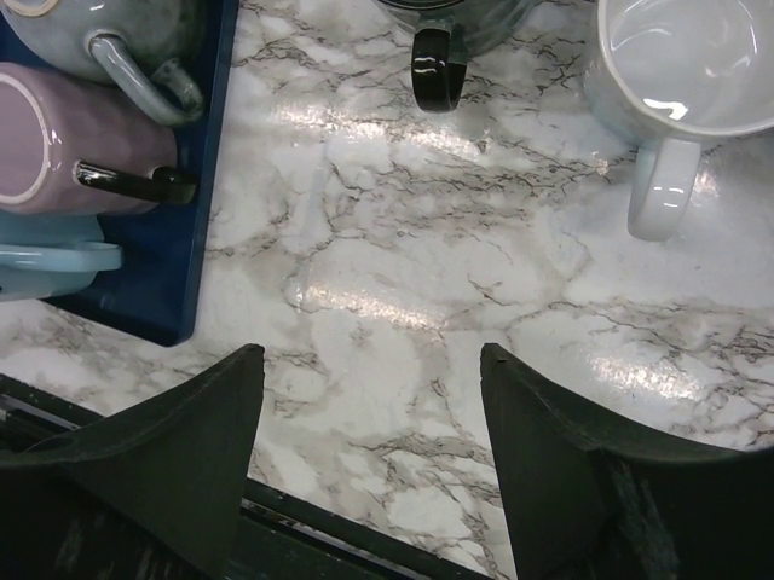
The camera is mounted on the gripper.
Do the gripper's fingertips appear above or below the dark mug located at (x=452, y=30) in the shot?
Below

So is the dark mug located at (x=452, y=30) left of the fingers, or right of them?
Right

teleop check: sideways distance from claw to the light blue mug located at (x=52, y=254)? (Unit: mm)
Left by 202mm

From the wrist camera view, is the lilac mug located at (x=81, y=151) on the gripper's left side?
Yep

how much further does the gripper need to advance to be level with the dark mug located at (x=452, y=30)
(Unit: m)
0.128m

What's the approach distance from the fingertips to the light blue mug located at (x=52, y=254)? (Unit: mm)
126mm

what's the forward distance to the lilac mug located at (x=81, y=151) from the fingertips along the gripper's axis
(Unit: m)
0.149m

